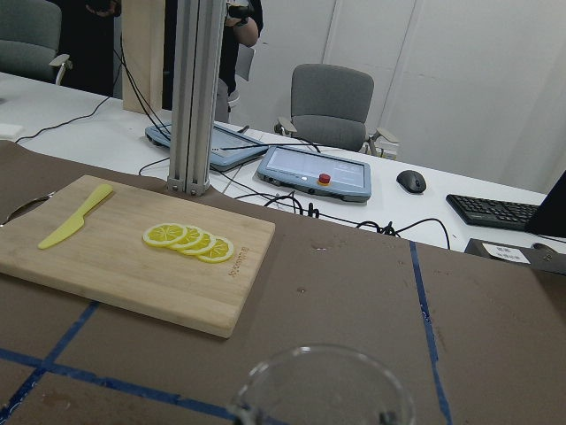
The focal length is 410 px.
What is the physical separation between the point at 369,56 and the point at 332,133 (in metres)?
0.62

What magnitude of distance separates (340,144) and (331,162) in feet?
3.14

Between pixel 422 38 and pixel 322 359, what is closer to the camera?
pixel 322 359

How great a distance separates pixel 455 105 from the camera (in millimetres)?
2412

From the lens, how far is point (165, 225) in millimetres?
583

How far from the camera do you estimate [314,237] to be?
66.7cm

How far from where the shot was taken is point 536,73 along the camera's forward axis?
7.449 feet

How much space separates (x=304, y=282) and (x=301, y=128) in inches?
61.00

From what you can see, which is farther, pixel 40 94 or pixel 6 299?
pixel 40 94

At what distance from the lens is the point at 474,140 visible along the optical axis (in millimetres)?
2486

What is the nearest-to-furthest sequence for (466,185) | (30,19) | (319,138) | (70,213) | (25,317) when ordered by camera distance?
(25,317)
(70,213)
(466,185)
(319,138)
(30,19)

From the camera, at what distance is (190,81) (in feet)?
2.01

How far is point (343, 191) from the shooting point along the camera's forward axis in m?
1.01

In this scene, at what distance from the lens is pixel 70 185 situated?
642mm

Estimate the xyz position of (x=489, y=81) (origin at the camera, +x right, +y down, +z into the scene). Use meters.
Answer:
(1.170, -0.736, 2.326)

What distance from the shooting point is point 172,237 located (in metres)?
0.55

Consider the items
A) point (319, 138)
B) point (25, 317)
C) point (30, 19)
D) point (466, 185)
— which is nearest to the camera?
point (25, 317)

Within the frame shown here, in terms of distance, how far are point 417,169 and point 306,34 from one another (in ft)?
4.54

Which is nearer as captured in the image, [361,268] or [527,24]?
[361,268]

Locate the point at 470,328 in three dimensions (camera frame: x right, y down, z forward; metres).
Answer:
(0.249, 0.157, 0.544)

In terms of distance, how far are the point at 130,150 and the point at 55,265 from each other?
64.1cm

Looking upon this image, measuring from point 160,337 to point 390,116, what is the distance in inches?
90.78

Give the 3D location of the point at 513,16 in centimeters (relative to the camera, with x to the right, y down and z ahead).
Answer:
(121.9, -103.4, 216.4)
